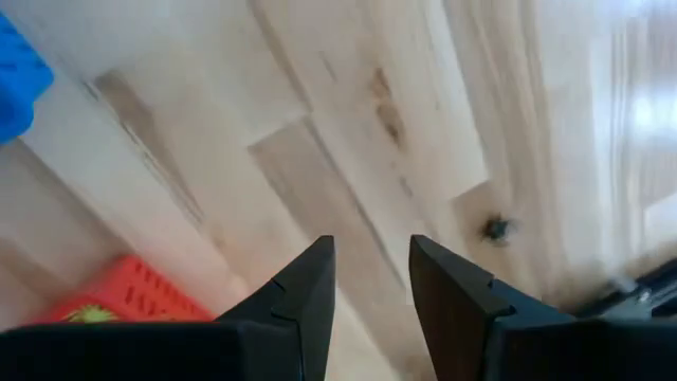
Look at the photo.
**Length of the straight line joining the surface at (433, 307) and the surface at (449, 303) in inches? Number only.**
0.4

**I want to know how far the surface at (464, 173) is from the camera. (in inches) Number only.**
9.4

**For the surface at (391, 37) and the surface at (601, 292), which is farther from the camera?**
surface at (601, 292)

